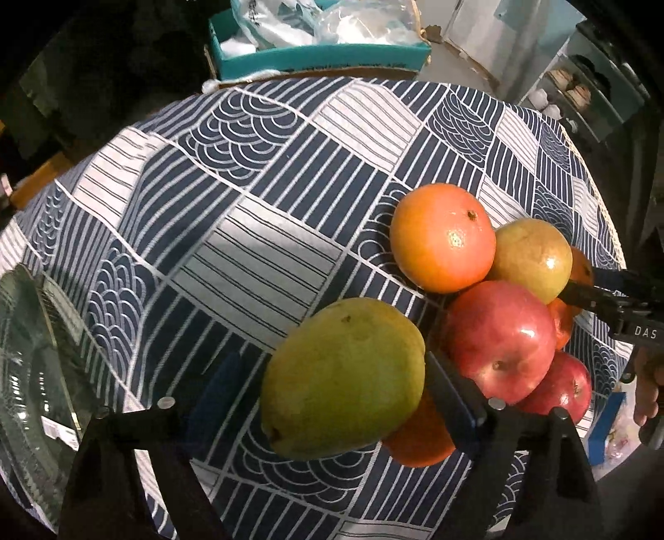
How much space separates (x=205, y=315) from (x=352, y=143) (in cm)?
15.5

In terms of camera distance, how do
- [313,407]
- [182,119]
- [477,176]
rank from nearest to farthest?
[313,407], [182,119], [477,176]

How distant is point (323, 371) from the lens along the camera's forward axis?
0.265ft

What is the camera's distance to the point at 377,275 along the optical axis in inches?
6.14

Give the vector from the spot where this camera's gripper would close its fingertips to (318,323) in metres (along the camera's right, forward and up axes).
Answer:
(-0.004, -0.036, 0.019)

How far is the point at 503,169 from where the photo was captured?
205mm

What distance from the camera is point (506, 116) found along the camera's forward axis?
0.208 metres

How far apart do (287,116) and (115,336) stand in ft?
0.616

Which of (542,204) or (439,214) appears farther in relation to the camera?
(542,204)

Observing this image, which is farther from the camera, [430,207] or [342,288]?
[342,288]

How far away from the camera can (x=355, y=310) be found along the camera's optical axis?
0.315 ft

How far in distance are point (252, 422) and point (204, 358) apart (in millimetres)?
41

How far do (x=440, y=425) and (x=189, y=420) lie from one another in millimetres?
102

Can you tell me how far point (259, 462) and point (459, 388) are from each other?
105 mm

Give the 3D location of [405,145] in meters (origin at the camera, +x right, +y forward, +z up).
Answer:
(0.062, 0.183, 0.111)

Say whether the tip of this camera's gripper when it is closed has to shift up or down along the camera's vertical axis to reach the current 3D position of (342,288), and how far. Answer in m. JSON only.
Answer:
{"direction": "up", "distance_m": 0.030}

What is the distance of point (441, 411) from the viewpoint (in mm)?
84

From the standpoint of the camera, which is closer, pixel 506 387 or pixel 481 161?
pixel 506 387

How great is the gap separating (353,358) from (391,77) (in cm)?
45.9

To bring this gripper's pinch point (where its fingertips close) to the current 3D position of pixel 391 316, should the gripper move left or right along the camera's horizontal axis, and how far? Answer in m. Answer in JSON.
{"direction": "right", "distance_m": 0.024}

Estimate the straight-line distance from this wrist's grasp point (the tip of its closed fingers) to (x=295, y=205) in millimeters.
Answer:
88

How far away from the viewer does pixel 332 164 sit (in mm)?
166

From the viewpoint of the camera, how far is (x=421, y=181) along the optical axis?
0.594ft

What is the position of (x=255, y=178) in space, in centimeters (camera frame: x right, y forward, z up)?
(-4.9, 15.2, 6.6)

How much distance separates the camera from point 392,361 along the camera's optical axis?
0.085 m

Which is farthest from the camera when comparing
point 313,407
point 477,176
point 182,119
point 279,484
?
point 477,176

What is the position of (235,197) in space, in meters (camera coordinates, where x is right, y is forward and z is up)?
(-0.059, 0.145, 0.051)
